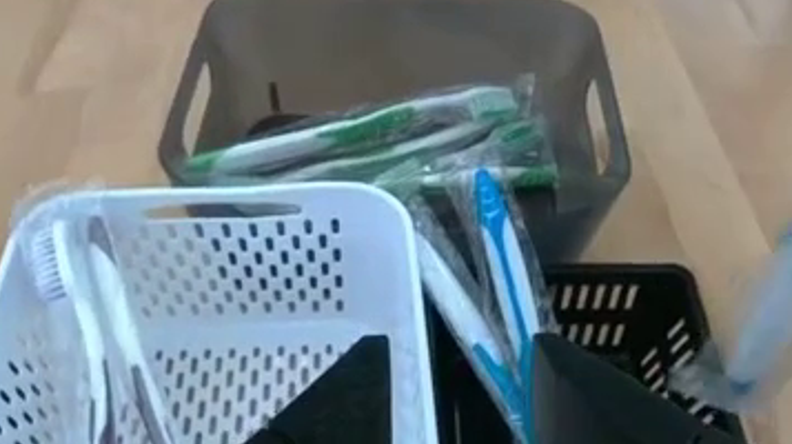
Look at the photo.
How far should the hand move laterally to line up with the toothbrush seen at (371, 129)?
left 2.0 cm
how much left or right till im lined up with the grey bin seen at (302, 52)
left 5.9 cm
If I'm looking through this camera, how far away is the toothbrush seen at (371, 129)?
35.4 cm
